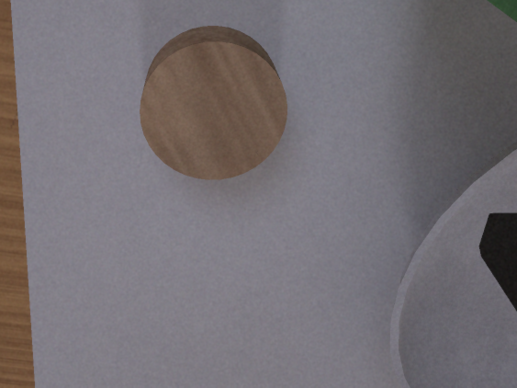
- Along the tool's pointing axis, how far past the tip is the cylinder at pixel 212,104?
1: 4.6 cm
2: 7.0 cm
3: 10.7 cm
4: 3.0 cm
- 2
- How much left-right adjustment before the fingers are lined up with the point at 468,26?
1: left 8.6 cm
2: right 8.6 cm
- 2
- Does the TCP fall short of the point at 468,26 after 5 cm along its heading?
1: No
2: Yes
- 2
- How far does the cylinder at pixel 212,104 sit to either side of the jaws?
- Left 0.1 cm.
